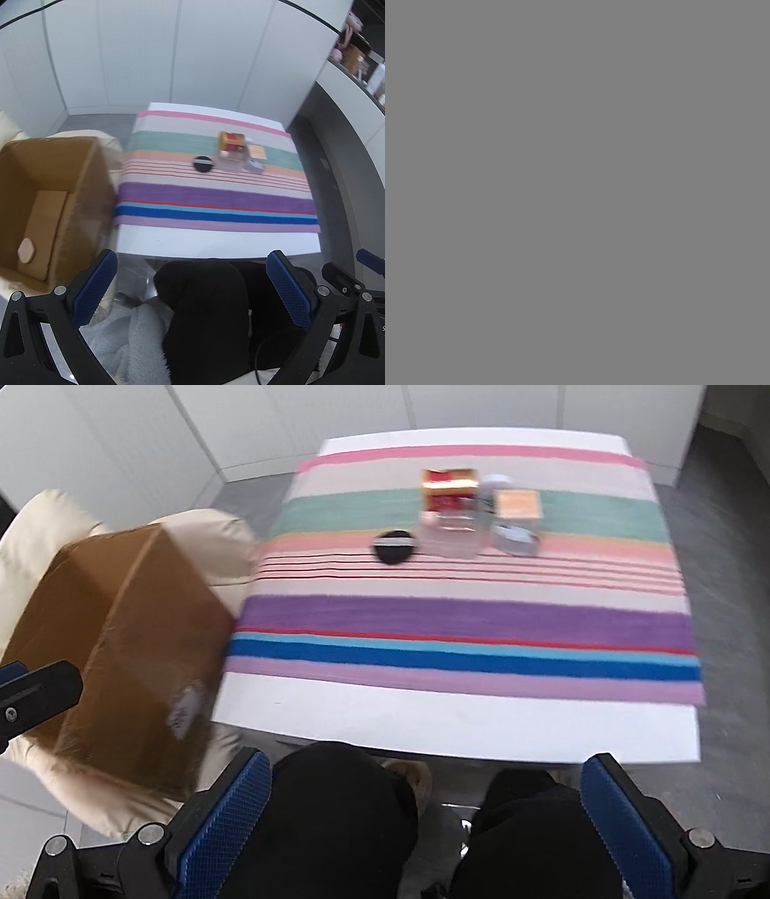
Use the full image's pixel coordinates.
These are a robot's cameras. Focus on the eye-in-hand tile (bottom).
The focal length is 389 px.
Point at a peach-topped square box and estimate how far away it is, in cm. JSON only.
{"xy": [519, 505], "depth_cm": 42.8}
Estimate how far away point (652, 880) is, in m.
0.062
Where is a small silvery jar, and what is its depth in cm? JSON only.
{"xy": [516, 538], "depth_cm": 42.7}
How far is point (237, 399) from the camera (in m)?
1.058
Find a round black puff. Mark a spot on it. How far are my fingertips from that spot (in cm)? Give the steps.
Where the fingertips would meet: at (425, 753), depth: about 12.9 cm
Round black puff: at (394, 547), depth: about 46.9 cm
Forward = object depth - fingertip depth = 46.9 - 12.9 = 34.0 cm
Right of the fingertips: about -3.5 cm
Down from the fingertips: about -15.9 cm
Straight-line distance = sqrt(forward^2 + right^2 + down^2) = sqrt(34.0^2 + (-3.5)^2 + (-15.9)^2) = 37.7 cm
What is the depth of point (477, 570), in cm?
44.8
